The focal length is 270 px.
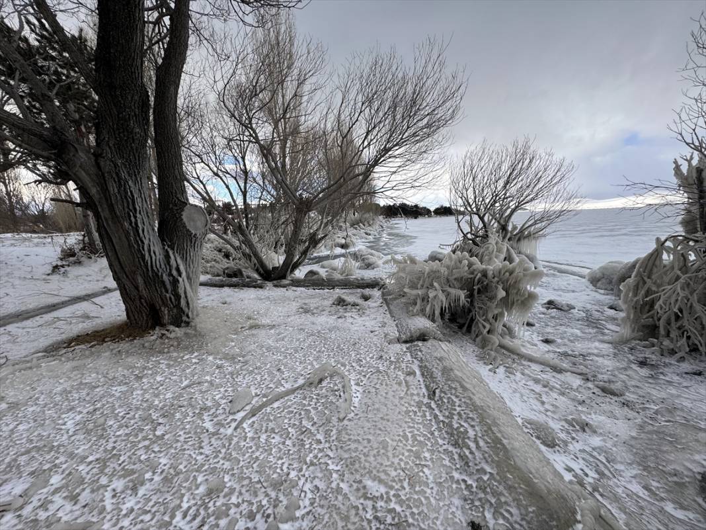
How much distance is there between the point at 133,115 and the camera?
1587 mm

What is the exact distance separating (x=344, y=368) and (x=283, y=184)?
103 inches

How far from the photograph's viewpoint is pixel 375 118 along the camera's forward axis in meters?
3.32

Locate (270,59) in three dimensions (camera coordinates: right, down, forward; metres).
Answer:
(-1.06, -2.62, 3.51)

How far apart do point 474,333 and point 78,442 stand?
2174mm

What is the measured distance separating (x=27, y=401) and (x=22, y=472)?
498mm

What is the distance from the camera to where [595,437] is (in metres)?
1.12

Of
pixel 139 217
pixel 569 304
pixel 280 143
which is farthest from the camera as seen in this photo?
pixel 280 143

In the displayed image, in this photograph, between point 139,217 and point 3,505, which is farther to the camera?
point 139,217

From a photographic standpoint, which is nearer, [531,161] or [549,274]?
[549,274]

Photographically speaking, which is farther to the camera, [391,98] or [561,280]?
[561,280]

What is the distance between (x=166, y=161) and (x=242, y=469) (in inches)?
73.6

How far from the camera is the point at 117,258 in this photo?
1.66m

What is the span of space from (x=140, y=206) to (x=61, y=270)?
403cm

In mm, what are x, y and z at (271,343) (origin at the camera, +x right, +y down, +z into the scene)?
(-515, 492, 1733)

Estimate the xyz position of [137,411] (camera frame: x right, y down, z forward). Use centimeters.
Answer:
(-86, 59, 110)

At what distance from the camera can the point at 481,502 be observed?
2.40 feet

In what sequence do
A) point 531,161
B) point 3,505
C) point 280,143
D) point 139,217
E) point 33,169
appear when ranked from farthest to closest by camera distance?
point 531,161 > point 280,143 > point 33,169 > point 139,217 > point 3,505

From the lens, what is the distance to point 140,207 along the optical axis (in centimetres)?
163

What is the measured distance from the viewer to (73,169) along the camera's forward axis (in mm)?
1455

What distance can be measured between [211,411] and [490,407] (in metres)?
1.10

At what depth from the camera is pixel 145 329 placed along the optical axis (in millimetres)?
1818

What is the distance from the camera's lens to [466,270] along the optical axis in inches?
83.1
